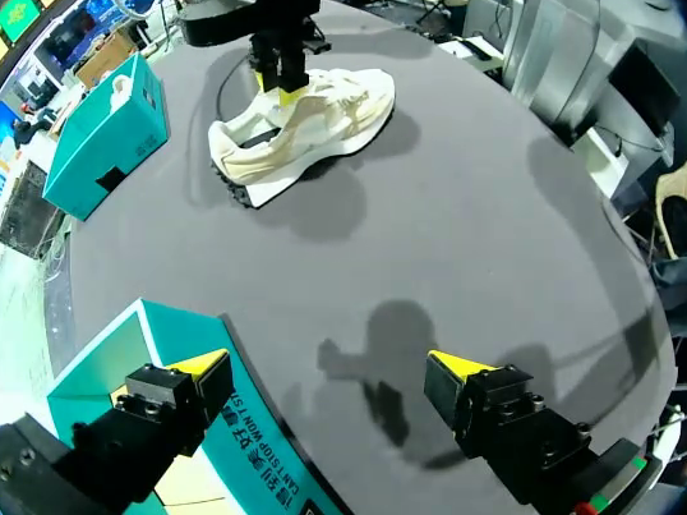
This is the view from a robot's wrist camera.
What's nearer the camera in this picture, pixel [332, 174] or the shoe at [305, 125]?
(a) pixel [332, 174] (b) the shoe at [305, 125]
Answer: b
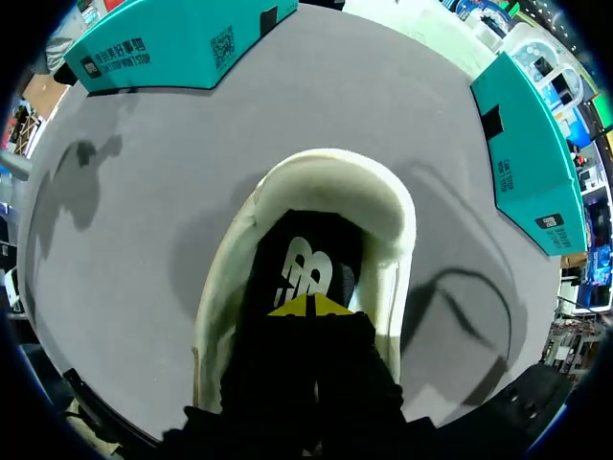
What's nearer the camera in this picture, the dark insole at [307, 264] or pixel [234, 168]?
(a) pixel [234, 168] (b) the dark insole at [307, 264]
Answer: b
